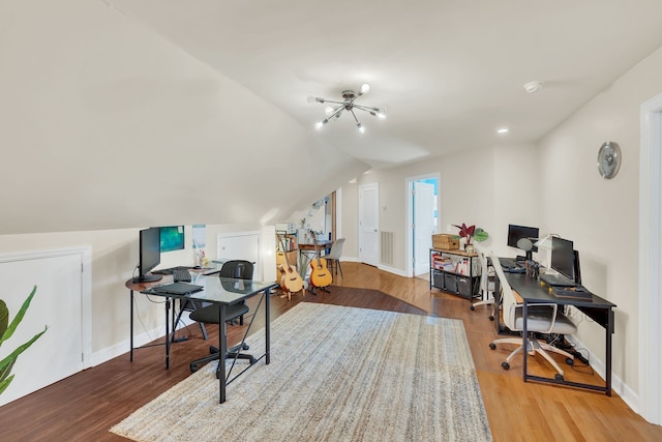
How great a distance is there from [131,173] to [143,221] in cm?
80

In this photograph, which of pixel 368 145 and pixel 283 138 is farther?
pixel 368 145

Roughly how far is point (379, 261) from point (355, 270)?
64 centimetres

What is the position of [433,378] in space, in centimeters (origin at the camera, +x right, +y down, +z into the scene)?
(84, 129, 255)

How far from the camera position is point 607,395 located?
7.58 ft

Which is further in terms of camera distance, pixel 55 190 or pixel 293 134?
pixel 293 134

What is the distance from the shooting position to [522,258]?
4.09 metres

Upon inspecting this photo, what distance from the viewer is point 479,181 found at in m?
4.89

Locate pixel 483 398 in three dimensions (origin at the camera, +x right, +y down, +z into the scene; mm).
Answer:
(1130, 1310, 2299)

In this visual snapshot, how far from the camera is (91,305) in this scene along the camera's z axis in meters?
2.75

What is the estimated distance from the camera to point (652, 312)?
2.03 m

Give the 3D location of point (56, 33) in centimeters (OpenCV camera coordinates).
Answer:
(-126, -86, 143)

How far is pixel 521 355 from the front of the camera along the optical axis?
2.96 metres

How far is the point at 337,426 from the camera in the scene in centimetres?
199

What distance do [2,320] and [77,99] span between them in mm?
1154

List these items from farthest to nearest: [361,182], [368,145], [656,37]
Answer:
[361,182], [368,145], [656,37]

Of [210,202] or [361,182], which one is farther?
[361,182]

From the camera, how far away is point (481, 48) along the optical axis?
1901 millimetres

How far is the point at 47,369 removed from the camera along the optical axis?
248 centimetres

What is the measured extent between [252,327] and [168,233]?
1.47 metres

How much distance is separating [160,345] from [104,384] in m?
0.76

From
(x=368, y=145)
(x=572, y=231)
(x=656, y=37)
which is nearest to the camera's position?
(x=656, y=37)

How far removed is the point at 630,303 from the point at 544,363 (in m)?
0.93
